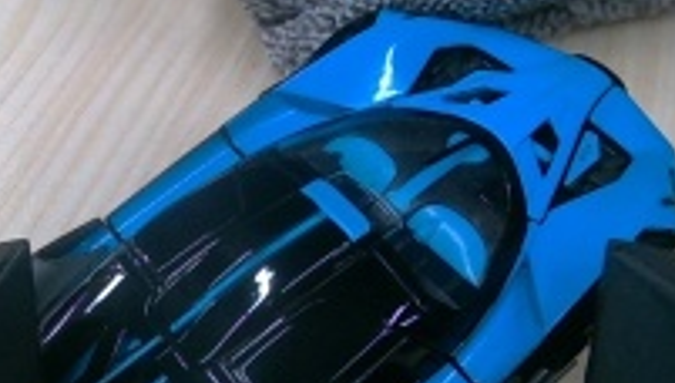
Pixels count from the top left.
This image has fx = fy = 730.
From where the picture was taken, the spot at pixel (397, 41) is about 132 mm away.
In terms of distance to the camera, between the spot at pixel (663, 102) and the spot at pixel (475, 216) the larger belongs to the spot at pixel (663, 102).
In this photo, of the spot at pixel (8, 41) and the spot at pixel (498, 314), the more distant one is the spot at pixel (8, 41).
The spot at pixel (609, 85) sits 133 mm from the camera.
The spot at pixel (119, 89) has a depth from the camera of 162 mm.
